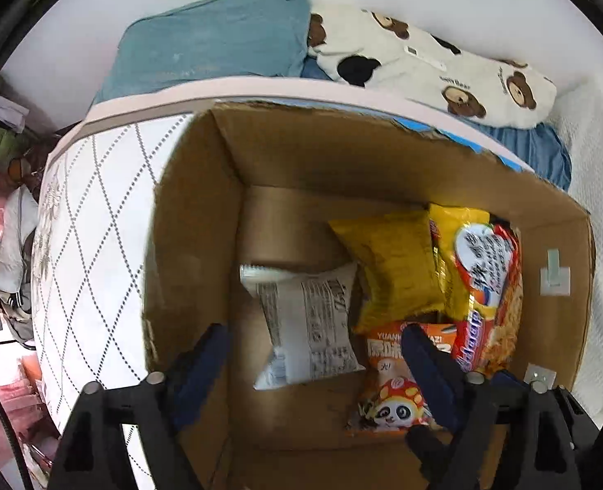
The scene depth at the yellow-red Korean cheese noodle pack @ (484, 282) is 0.16 meters.
The nearer to the camera, of the open cardboard box @ (189, 241) and the yellow packet @ (394, 265), is the open cardboard box.
The straight-line distance between the panda @ (390, 392) and the yellow-red Korean cheese noodle pack @ (484, 282) is 0.12 meters.
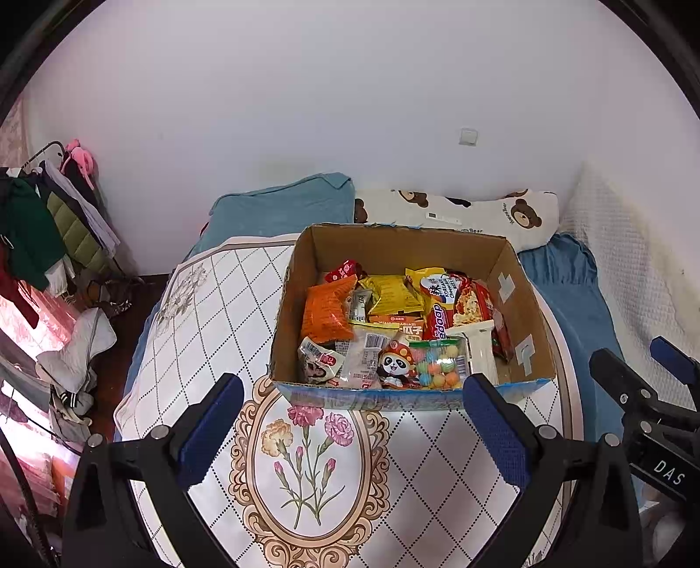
The scene depth at the panda candy bag @ (396, 365) is 0.34 meters.
The nearer to the camera, of the blue pillow @ (285, 210) and the orange bag @ (326, 310), is the orange bag.
The straight-line distance between the red noodle pack @ (455, 306) and the round white table @ (210, 306) is 0.40 meters.
